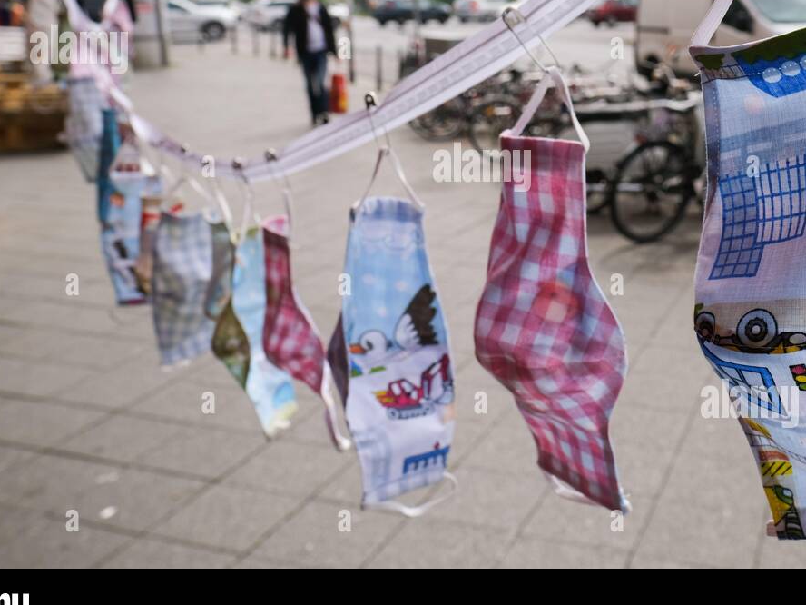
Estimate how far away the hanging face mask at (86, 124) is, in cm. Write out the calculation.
Edge pixels: (90, 77), (85, 181)
Physical size: about 37.2 cm
Apparent size = sqrt((90 - 85)^2 + (181 - 77)^2) = 104 px
Focal length: about 870 px
Depth = focal length * physical size / apparent size = 870 * 37.2 / 104 = 311.2 cm
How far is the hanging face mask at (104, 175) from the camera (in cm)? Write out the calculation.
Edge pixels: (112, 107), (102, 228)
Physical size: about 39.9 cm
Apparent size = sqrt((112 - 102)^2 + (228 - 107)^2) = 121 px
Depth = focal length * physical size / apparent size = 870 * 39.9 / 121 = 286.9 cm
